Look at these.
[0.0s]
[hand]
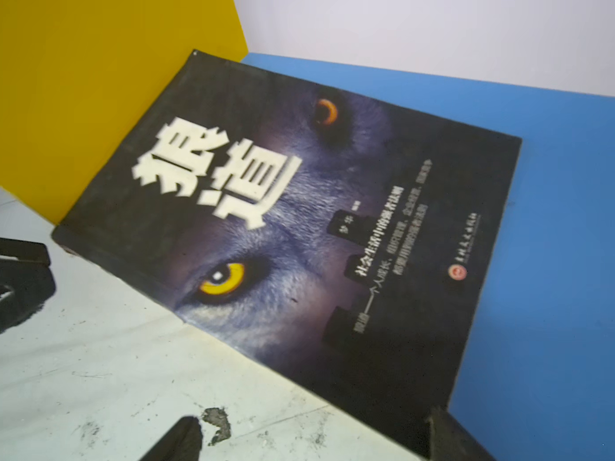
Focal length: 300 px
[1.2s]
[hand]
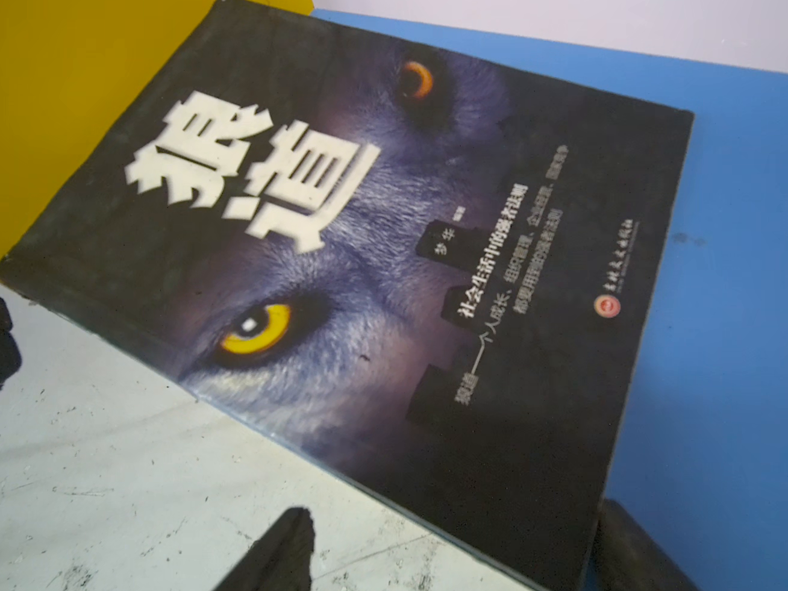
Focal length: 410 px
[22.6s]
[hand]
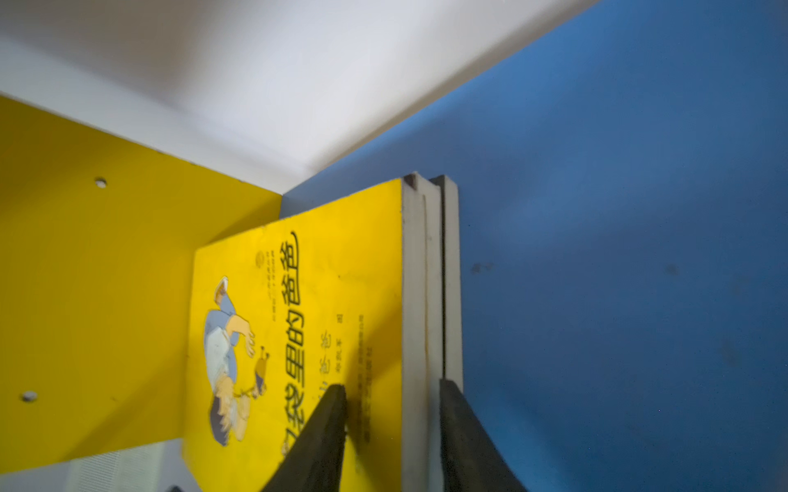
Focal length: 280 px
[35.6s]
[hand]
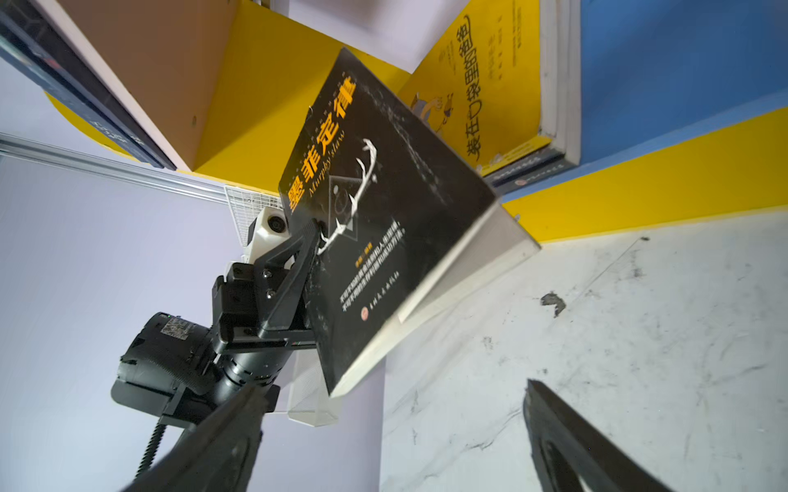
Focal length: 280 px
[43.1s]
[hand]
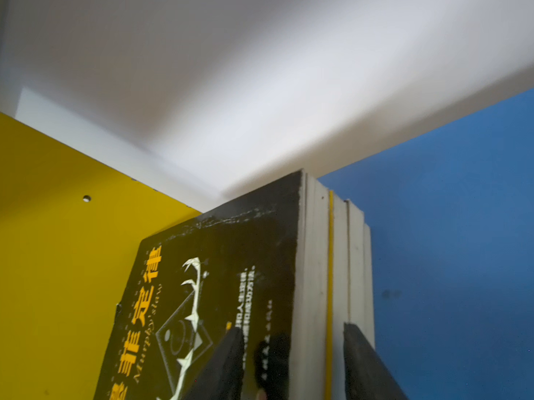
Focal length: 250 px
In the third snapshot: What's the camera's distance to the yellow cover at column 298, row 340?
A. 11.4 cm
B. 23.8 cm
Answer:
A. 11.4 cm
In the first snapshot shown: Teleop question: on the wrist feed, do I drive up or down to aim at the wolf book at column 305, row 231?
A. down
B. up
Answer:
B. up
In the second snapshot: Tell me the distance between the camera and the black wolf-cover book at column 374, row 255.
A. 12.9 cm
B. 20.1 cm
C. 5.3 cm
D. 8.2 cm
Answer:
A. 12.9 cm
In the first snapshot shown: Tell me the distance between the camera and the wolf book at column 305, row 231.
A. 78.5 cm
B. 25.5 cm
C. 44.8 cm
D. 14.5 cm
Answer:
D. 14.5 cm
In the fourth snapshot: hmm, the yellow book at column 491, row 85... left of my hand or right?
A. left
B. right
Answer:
B. right
